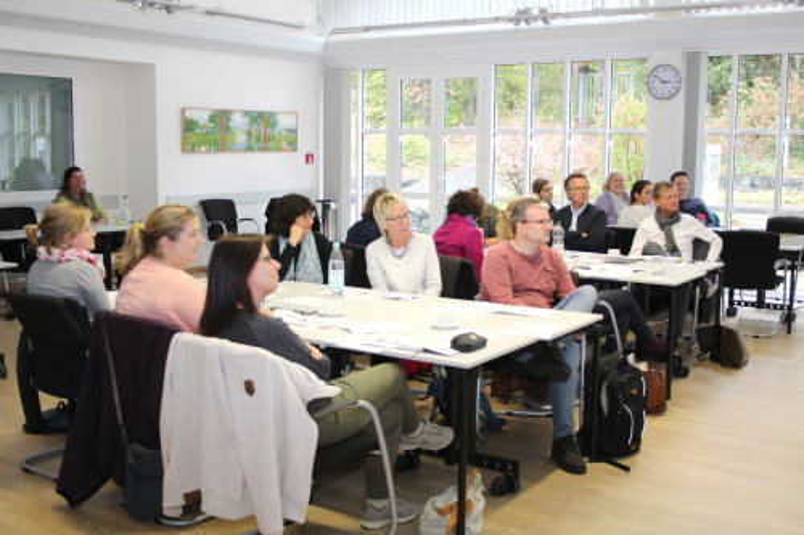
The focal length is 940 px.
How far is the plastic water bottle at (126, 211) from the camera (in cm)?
935.9
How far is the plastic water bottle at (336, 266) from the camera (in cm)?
515.6
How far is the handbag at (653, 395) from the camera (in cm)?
535.5
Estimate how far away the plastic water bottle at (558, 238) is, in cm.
721.5
